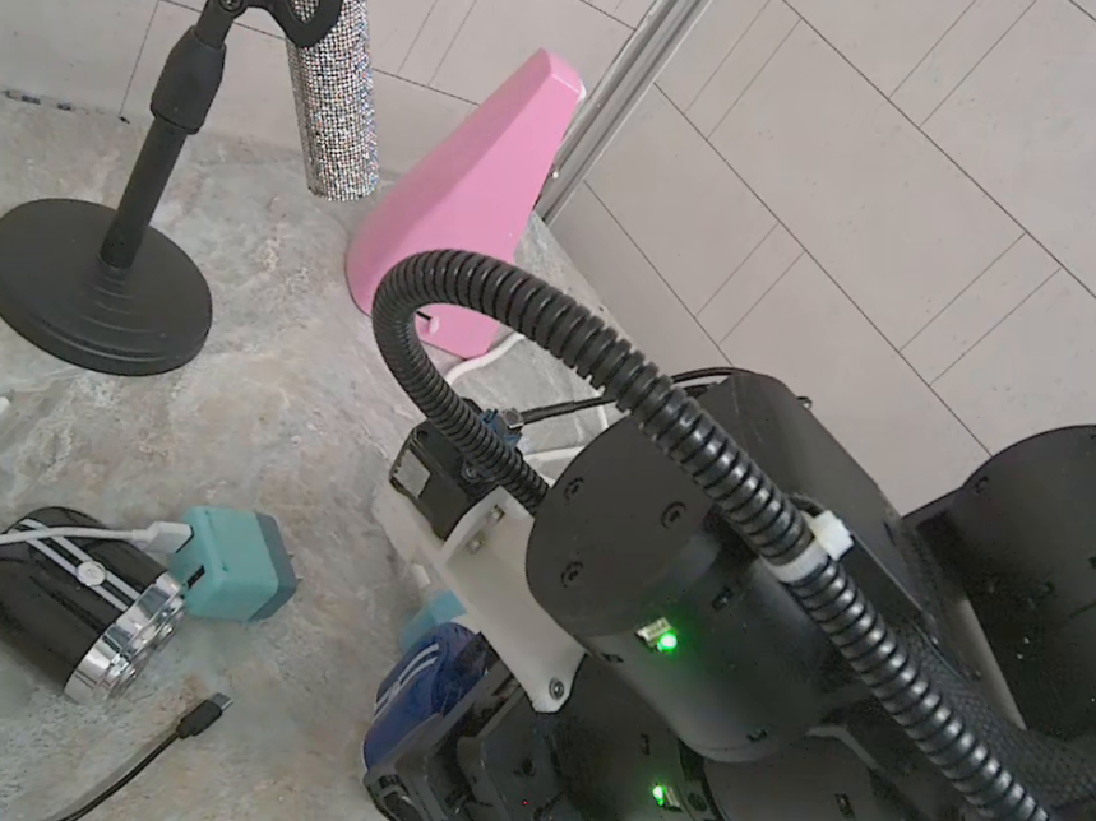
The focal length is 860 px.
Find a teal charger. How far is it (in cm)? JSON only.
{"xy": [230, 571], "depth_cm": 36.4}
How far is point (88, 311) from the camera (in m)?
0.433
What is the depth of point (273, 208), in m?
0.627
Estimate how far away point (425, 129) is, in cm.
83.0
